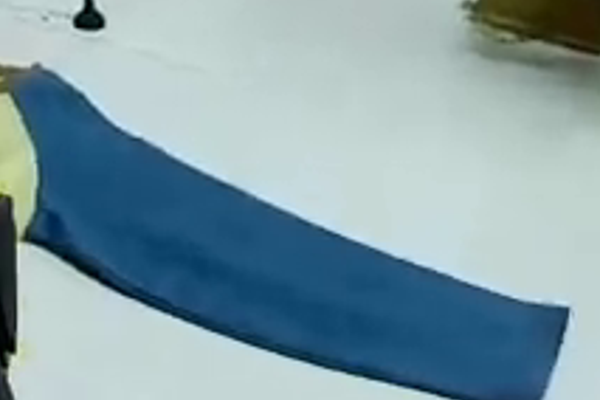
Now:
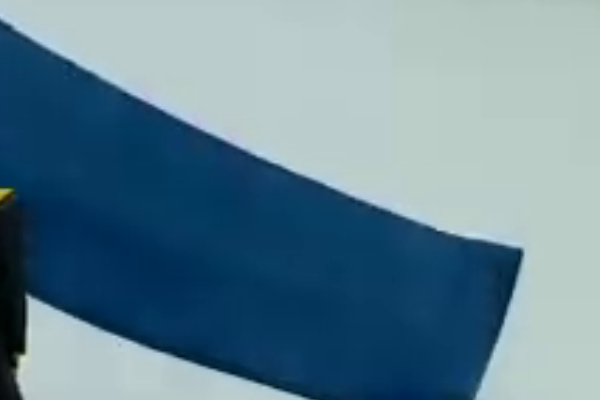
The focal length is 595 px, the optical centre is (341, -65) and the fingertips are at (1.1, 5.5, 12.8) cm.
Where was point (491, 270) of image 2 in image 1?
[544, 323]
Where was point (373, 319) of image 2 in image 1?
[465, 353]
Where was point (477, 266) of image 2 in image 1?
[534, 320]
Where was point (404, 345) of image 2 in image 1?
[487, 369]
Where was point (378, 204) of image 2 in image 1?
[459, 278]
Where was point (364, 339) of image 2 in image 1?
[460, 365]
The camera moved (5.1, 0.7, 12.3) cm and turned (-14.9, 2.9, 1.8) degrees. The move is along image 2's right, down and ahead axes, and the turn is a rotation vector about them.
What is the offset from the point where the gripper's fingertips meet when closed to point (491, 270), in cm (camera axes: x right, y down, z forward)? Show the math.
In image 1: (544, 323)
Lens distortion: too large to triangulate
Estimated depth ≈ 20.2 cm
Right of the camera ≈ 5.9 cm
Down from the camera ≈ 13.2 cm
From the fingertips = (right, down, depth) − fingertips = (5.9, 13.2, 20.2) − (1.1, 5.5, 12.8) = (4.8, 7.7, 7.4) cm
If I closed now, would that point be between the fingertips? no
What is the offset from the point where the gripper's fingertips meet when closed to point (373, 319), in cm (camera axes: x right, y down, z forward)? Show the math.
In image 1: (465, 353)
Lens distortion: too large to triangulate
Estimated depth ≈ 17.9 cm
Right of the camera ≈ 1.1 cm
Down from the camera ≈ 13.7 cm
From the fingertips = (right, down, depth) − fingertips = (1.1, 13.7, 17.9) − (1.1, 5.5, 12.8) = (0.0, 8.2, 5.1) cm
If I closed now, would that point be between the fingertips? no
